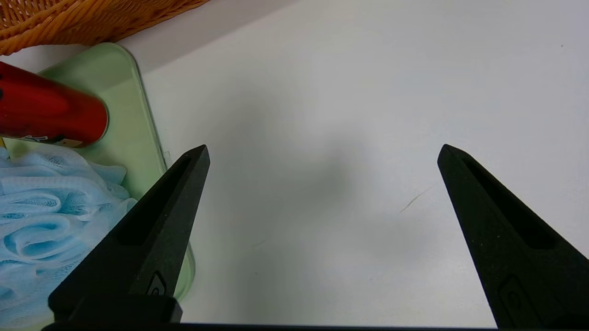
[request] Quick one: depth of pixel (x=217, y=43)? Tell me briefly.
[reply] Pixel (x=217, y=43) is at a depth of 29.3 cm.
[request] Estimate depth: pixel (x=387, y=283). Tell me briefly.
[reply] The distance from the camera to pixel (x=387, y=283) is 24.5 cm.
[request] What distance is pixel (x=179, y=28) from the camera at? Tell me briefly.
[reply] The depth of pixel (x=179, y=28) is 30.1 cm.
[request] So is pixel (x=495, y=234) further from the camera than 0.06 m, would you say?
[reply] Yep.
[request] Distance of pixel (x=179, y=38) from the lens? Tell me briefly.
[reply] Along the camera's viewing axis, pixel (x=179, y=38) is 30.0 cm out.
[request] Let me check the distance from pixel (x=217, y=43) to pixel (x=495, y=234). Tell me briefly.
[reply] Taking depth into account, pixel (x=217, y=43) and pixel (x=495, y=234) are 28.5 cm apart.
